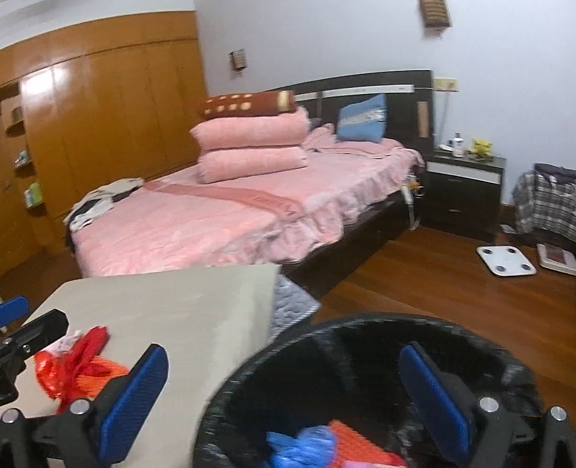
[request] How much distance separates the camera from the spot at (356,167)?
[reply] approximately 56.9 inches
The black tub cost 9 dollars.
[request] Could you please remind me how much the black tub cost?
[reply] 9 dollars
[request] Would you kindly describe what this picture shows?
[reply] It shows a bedroom seen from a gripper's camera, with a pale work surface and a black tub of colourful items in front of a neatly made bed.
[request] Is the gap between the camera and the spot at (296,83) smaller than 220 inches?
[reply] yes
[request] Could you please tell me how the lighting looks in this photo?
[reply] Bright and fairly even
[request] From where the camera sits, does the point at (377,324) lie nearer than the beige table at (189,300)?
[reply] yes
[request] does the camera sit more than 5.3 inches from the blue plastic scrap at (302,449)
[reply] yes
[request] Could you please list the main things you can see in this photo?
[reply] I can see a bed with pillows, a wooden wardrobe, a dark bedside cabinet, a pale tabletop, a large black tub with colourful items in it, and gripper fingers.
